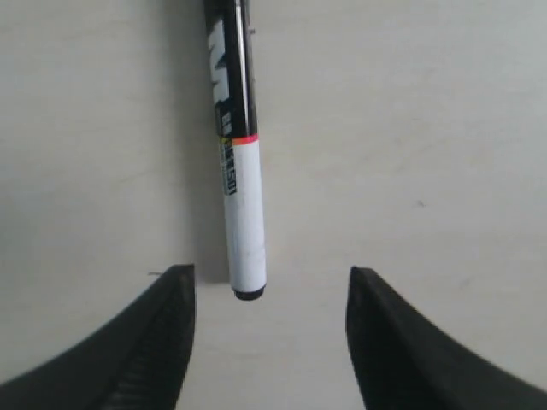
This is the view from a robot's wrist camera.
In the gripper's forward direction, the gap from the tips to the marker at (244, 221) measures 4.2 cm.
To face the marker head-on, the hand should translate 1.2 cm left and 0.4 cm up.
